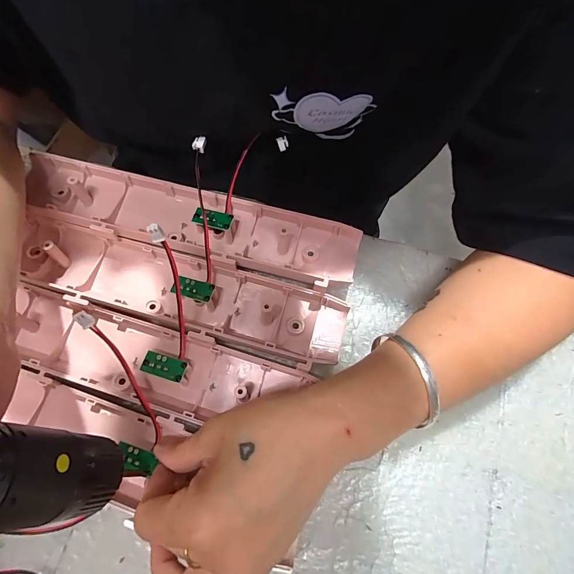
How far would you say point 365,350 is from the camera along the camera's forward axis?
0.251 metres

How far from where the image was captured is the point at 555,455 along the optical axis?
231mm

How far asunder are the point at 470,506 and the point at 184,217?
29.0 centimetres

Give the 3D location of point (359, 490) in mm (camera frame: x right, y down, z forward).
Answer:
(49, 135, 227)

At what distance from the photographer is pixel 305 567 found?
0.711 feet

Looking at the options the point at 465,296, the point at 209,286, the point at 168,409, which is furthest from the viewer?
the point at 209,286

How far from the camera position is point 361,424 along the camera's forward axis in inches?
6.73

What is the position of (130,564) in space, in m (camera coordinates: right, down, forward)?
(-0.100, 0.178, 0.218)

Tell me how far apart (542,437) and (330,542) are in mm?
160

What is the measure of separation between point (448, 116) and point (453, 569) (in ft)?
1.026

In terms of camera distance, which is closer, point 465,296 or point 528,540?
point 465,296

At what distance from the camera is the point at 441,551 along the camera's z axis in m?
0.218

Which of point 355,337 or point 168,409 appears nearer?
point 168,409

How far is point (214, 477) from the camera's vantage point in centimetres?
16.0

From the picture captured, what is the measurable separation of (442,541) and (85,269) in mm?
316

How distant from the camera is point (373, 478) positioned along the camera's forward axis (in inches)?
8.99

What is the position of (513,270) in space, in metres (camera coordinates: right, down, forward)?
(0.128, -0.009, 0.193)

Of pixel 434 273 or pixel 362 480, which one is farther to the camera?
pixel 434 273

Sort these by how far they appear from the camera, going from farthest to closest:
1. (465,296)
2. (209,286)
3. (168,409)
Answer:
(209,286)
(168,409)
(465,296)

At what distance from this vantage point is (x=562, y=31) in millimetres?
200

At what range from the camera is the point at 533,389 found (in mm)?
243

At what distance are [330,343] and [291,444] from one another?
91mm

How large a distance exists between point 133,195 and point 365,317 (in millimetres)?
212
